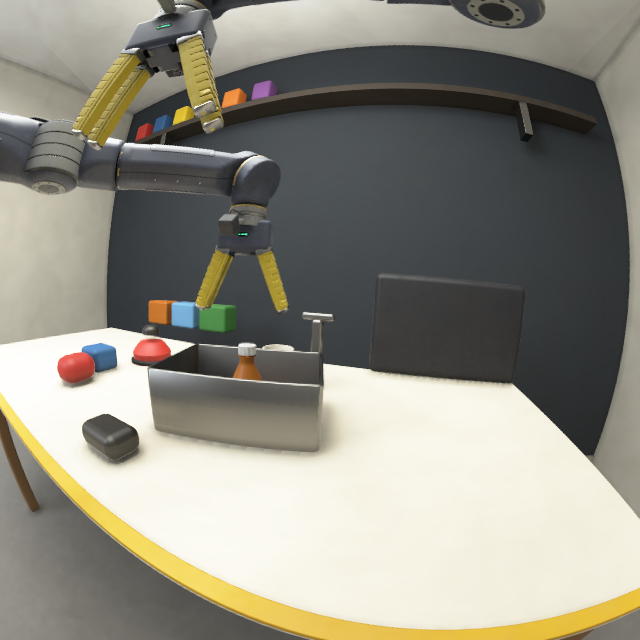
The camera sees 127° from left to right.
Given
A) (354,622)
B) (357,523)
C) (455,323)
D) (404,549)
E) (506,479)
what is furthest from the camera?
(455,323)

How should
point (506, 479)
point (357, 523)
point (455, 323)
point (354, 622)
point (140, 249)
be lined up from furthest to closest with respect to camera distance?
point (140, 249) > point (455, 323) > point (506, 479) > point (357, 523) > point (354, 622)

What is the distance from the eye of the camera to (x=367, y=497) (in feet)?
1.073

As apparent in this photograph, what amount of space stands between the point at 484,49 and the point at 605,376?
238.9 centimetres

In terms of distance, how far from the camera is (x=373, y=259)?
1.597m

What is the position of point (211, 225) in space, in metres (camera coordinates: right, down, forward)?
(-0.770, -0.671, 1.884)

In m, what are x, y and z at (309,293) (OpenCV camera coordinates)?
(-0.063, -0.158, 1.724)

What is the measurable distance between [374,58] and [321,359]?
83.96 inches

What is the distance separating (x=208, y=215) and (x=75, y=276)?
1.458 m

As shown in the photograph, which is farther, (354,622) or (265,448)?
(265,448)

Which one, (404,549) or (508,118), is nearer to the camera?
(404,549)

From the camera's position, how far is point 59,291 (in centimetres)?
179.6

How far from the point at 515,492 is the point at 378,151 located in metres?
1.755

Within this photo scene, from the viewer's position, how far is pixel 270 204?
5.717 ft

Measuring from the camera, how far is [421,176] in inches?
57.65

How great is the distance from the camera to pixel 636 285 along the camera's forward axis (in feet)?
3.361

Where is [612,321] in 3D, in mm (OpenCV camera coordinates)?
(1860, 10, 1169)

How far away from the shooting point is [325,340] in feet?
5.655

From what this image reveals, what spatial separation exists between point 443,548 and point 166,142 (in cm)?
265.8

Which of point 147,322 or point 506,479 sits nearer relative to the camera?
point 506,479

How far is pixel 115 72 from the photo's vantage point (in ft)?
0.529

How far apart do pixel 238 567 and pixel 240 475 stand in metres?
0.162

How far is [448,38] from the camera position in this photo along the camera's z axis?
3.837 feet
